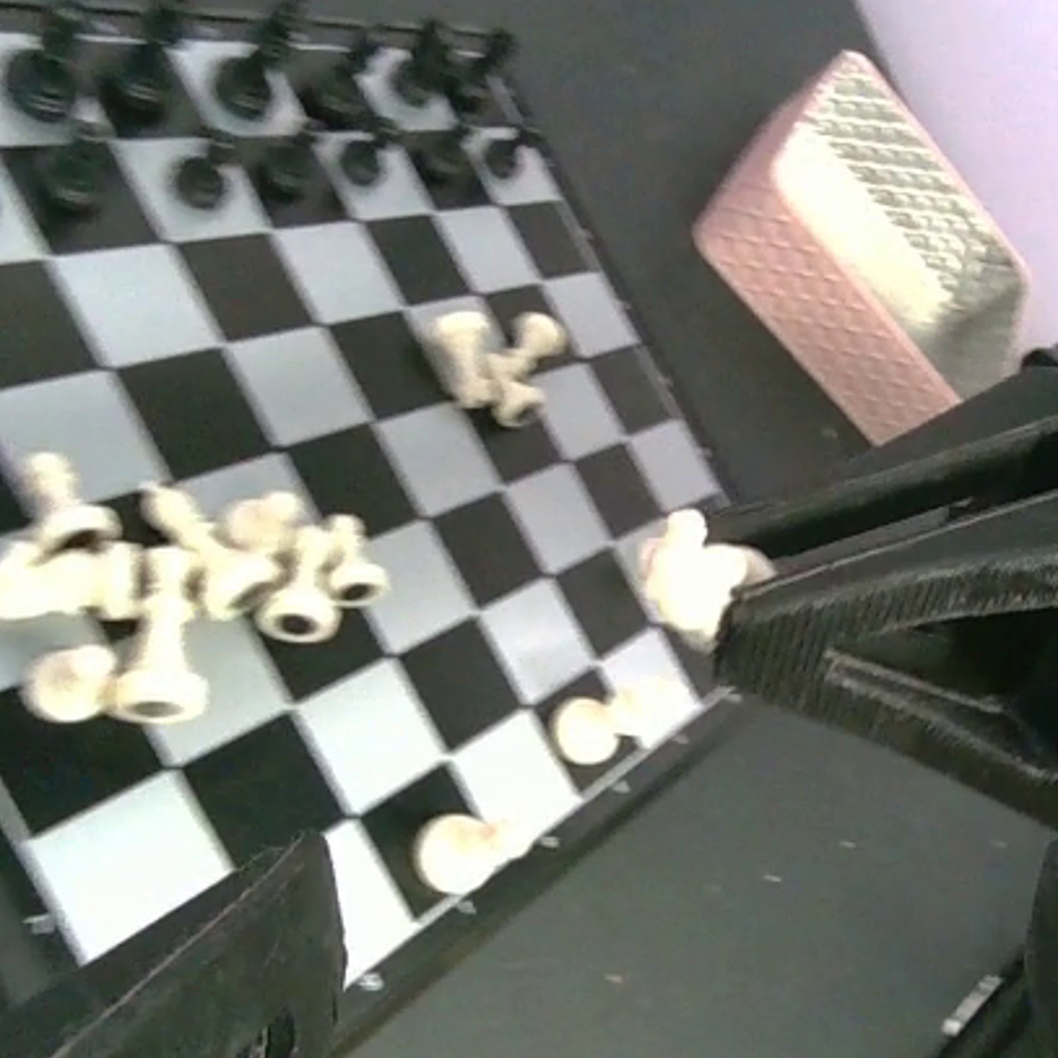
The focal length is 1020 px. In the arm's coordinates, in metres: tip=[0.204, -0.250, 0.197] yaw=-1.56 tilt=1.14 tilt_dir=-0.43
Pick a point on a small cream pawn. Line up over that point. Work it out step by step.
Small cream pawn: at (68, 679)
Where the gripper would land: (123, 1020)
Offset right in the picture ≈ -0.031 m
Offset up in the picture ≈ 0.063 m
Picture right, in the arm's axes = (cos(yaw), sin(yaw)) = (cos(-1.56), sin(-1.56)) = (0.011, -1.000)
Picture up, in the arm's axes = (-sin(yaw), cos(yaw)) = (1.000, 0.011)
Move = offset right × picture right + offset up × picture up = -0.031 × (0.011, -1.000) + 0.063 × (1.000, 0.011) = (0.063, 0.032) m
Target = tip + move = (0.204, -0.250) + (0.063, 0.032) = (0.267, -0.218) m
Length of the move = √(0.063² + 0.032²) = 0.071 m
Lined up to begin with (within 0.02 m)? 0.071 ≥ 0.02, so no
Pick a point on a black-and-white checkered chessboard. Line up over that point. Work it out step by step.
Black-and-white checkered chessboard: at (224, 354)
Where the gripper would land: (123, 1020)
Offset right in the picture ≈ -0.018 m (measured in the arm's xy plane; from this camera angle, the point appears right of the landing spot)
Offset up in the picture ≈ 0.163 m
Picture right, in the arm's axes = (cos(yaw), sin(yaw)) = (cos(-1.56), sin(-1.56)) = (0.011, -1.000)
Picture up, in the arm's axes = (-sin(yaw), cos(yaw)) = (1.000, 0.011)
Move = offset right × picture right + offset up × picture up = -0.018 × (0.011, -1.000) + 0.163 × (1.000, 0.011) = (0.163, 0.020) m
Target = tip + move = (0.204, -0.250) + (0.163, 0.020) = (0.367, -0.230) m
Length of the move = √(0.163² + 0.020²) = 0.164 m
Lined up to begin with (within 0.02 m)? 0.164 ≥ 0.02, so no
